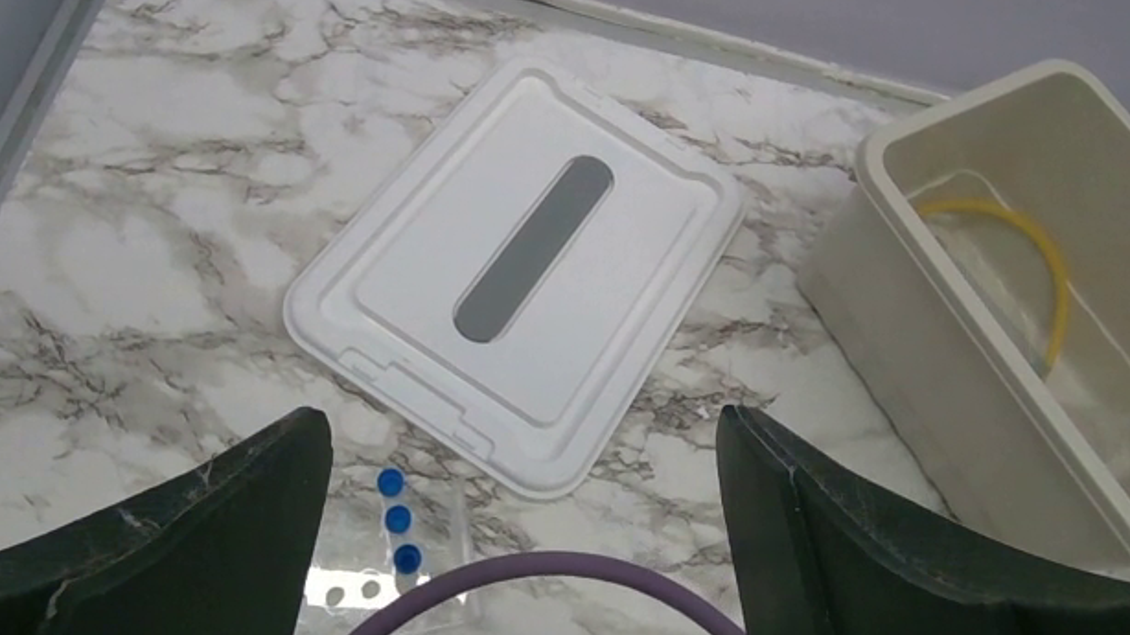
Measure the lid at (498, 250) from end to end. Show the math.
Actual span ≈ 21.3 cm
Edge pixels: (392, 179), (657, 355)
Span in pixels = √((657 - 392)² + (355 - 179)²) = 318 px
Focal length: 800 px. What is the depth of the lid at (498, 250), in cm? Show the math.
Depth = focal length × actual span / span in pixels = 800 × 21.3 / 318 = 53.6 cm
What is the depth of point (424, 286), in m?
0.508
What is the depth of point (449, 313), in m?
0.503
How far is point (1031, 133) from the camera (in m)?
0.558
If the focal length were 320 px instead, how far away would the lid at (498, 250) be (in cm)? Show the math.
Depth = focal length × actual span / span in pixels = 320 × 21.3 / 318 = 21.4 cm
